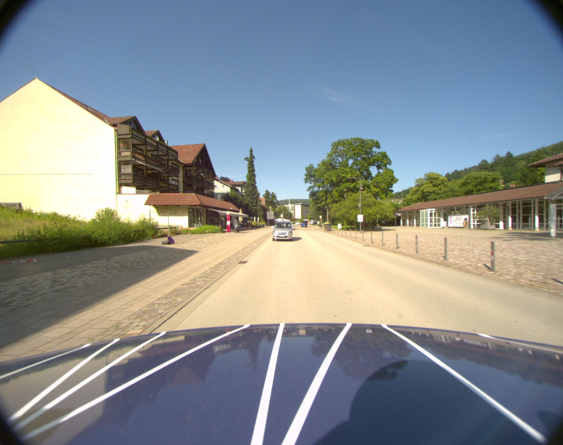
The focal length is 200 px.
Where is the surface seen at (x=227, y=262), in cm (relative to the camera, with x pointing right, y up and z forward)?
(-241, -165, 866)

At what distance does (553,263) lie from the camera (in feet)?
22.6

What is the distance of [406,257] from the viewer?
9.16m

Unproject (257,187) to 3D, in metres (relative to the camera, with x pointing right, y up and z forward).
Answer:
(-7.11, 10.58, 56.16)

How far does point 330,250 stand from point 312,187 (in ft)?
166

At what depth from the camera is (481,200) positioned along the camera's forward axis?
25.4 metres

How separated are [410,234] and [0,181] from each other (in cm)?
4629

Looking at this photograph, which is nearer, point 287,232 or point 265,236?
point 287,232

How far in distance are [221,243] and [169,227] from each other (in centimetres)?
1095

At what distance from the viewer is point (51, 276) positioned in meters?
6.07

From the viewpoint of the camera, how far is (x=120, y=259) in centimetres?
861

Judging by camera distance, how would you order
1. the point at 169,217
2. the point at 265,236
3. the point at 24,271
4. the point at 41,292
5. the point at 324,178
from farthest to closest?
the point at 324,178, the point at 169,217, the point at 265,236, the point at 24,271, the point at 41,292

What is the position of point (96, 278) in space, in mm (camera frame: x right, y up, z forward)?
(-5634, -1617, 5982)

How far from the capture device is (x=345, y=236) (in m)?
21.2

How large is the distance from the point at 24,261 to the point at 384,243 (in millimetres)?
19691

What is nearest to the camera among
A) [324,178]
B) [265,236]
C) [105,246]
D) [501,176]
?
[105,246]

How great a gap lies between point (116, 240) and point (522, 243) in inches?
989

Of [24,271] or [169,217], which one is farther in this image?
[169,217]

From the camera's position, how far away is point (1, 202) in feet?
76.2

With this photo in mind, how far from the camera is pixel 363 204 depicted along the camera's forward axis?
2701cm

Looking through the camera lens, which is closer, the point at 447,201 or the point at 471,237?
the point at 471,237

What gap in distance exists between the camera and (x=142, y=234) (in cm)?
1717

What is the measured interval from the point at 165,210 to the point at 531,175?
128 metres
